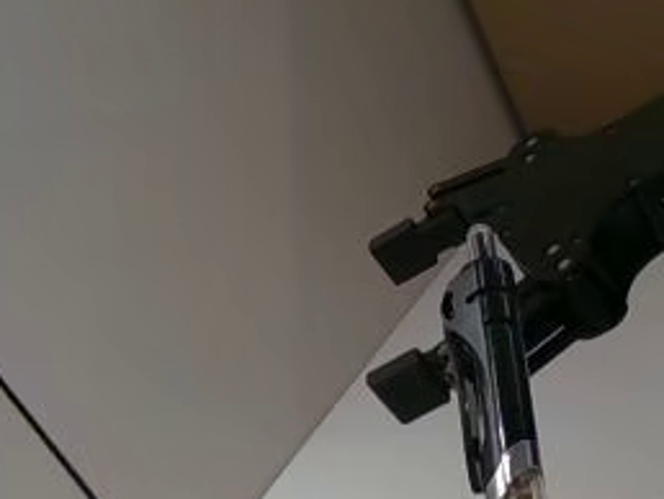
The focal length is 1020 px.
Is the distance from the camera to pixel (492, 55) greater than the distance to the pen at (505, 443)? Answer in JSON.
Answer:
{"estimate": true}
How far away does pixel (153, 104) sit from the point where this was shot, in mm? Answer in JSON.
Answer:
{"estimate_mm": 663}
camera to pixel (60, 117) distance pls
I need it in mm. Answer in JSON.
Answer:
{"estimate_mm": 616}
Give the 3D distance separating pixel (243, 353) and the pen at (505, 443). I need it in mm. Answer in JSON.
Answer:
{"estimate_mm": 522}
